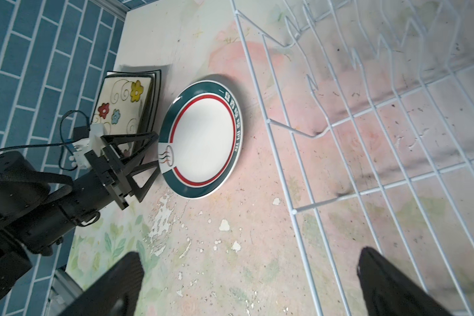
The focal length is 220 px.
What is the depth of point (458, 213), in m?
0.225
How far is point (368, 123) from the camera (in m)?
0.285
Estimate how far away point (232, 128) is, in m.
0.396
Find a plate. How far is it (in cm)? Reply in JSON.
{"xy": [200, 133], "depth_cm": 43.3}
